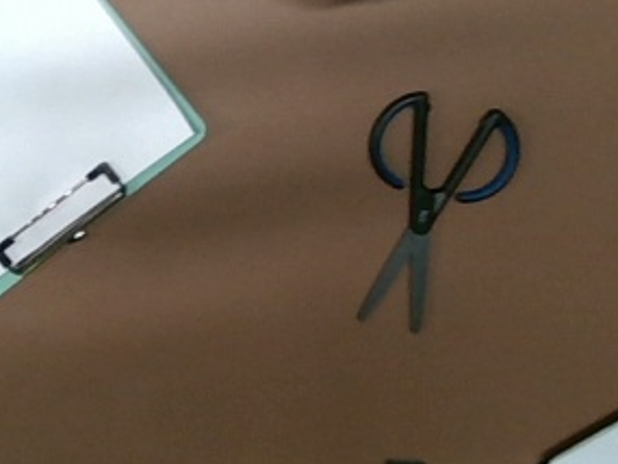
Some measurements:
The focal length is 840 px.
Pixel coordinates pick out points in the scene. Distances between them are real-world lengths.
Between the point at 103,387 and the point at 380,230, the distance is 21.6 cm.
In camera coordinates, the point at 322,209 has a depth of 55.3 cm.
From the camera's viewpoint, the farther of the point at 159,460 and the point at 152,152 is the point at 159,460.
